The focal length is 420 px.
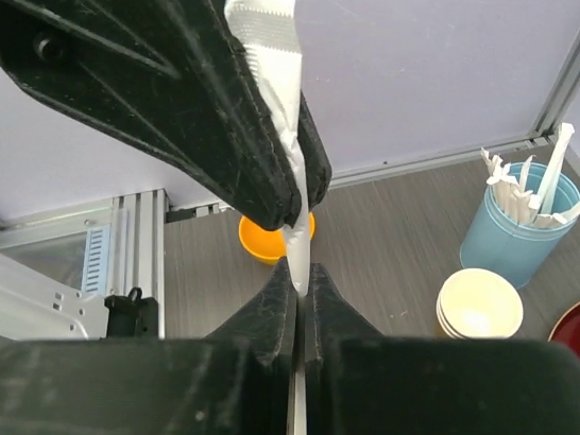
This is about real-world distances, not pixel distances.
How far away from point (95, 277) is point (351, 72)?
504 millimetres

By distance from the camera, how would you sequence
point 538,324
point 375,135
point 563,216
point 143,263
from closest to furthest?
point 563,216, point 538,324, point 143,263, point 375,135

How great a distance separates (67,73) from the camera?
10.5 centimetres

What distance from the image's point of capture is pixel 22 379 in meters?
0.033

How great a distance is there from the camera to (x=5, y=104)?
57.1cm

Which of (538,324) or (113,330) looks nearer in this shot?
(113,330)

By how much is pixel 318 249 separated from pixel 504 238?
0.880ft

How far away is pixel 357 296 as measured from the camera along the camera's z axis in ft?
1.943

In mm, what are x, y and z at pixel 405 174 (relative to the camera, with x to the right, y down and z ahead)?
(201, -75, 716)

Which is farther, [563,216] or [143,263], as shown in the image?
[143,263]

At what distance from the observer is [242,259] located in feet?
2.138

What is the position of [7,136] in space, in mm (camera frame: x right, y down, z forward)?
(-403, -116, 611)

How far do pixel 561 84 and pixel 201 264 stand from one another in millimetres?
677

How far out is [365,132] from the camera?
72.2 centimetres

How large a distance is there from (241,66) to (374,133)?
67.6cm

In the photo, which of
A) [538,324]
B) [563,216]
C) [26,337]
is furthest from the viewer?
[538,324]

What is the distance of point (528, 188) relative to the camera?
1.699ft

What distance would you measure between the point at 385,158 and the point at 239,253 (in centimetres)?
33.5

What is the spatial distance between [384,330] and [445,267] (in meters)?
0.137

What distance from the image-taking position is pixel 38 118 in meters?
0.596

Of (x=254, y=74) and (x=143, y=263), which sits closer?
(x=254, y=74)

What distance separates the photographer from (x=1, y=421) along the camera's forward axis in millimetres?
31

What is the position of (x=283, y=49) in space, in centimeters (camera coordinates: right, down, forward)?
(-0.1, -3.2, 8.0)
